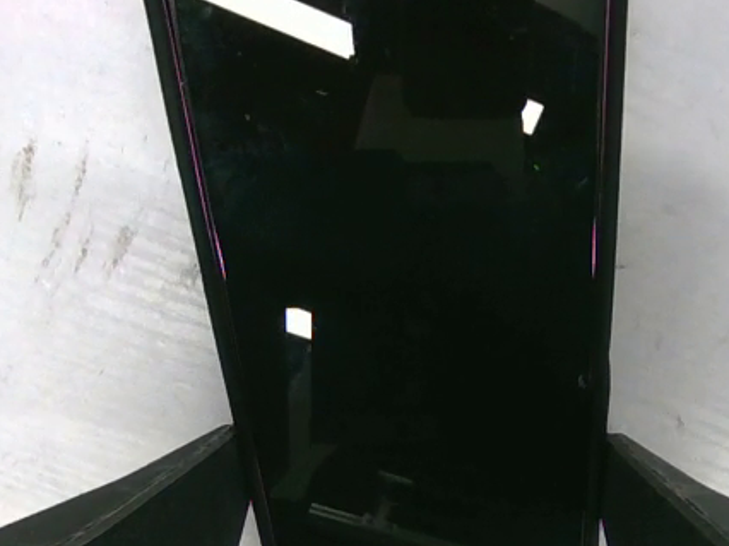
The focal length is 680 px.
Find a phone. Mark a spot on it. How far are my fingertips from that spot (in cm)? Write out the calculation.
Where the fingertips would meet: pixel (422, 444), depth ≈ 14.9 cm
Phone: pixel (397, 118), depth ≈ 11.8 cm
Forward = object depth - fingertip depth = 11.8 - 14.9 = -3.1 cm
Right of the fingertips ≈ -0.3 cm
Down from the fingertips ≈ -6.1 cm
Distance = sqrt(forward^2 + right^2 + down^2) = sqrt((-3.1)^2 + (-0.3)^2 + (-6.1)^2) = 6.8 cm
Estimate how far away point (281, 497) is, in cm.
14.7
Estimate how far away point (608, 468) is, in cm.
13.9
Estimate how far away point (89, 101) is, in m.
0.122
